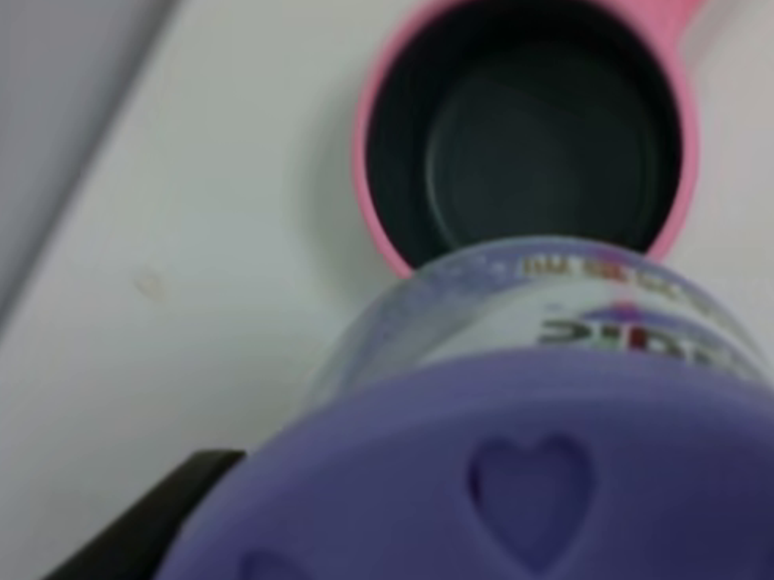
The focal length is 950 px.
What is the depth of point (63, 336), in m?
0.336
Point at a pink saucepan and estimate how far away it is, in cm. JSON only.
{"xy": [527, 107], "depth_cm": 30.7}
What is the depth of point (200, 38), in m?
0.338
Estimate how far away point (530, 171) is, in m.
0.307
